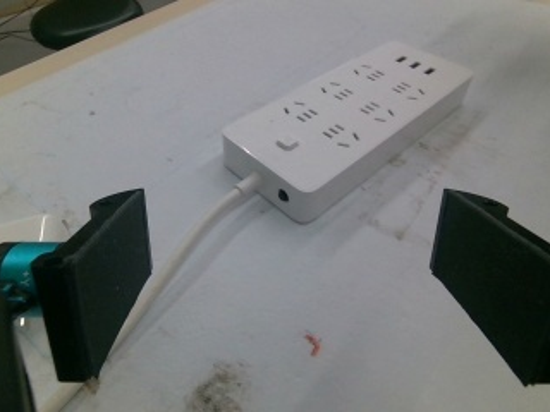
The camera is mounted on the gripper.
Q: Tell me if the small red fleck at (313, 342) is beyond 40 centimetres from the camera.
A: no
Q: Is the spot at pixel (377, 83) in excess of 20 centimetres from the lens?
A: yes
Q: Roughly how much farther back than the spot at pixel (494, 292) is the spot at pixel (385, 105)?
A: 20.4 centimetres
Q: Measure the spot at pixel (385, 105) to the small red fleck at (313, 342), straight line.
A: 18.6 centimetres
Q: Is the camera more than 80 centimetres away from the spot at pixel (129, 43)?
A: no
